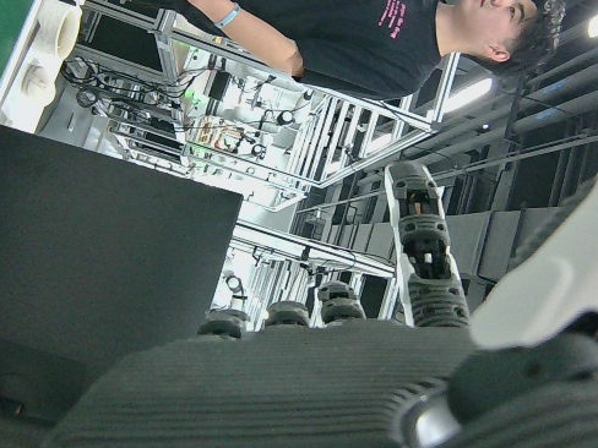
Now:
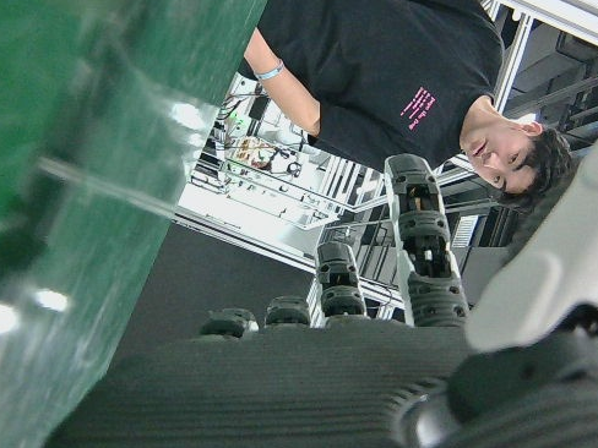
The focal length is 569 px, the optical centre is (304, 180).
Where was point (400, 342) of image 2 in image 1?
on the gripper
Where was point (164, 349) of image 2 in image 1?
on the gripper
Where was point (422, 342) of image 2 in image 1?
on the gripper
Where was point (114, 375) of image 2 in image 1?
on the gripper
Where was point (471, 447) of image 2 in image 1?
on the gripper
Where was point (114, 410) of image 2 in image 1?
on the gripper
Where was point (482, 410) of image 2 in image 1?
on the gripper
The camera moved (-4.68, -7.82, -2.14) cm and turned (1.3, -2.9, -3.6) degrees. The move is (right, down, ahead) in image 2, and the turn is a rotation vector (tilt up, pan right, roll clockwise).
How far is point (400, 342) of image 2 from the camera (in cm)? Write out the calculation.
Match in image 1: it moves with the camera, so can't triangulate
Depth ~ 9.2 cm
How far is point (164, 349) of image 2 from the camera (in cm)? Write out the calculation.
Match in image 1: it moves with the camera, so can't triangulate
Depth ~ 9.3 cm
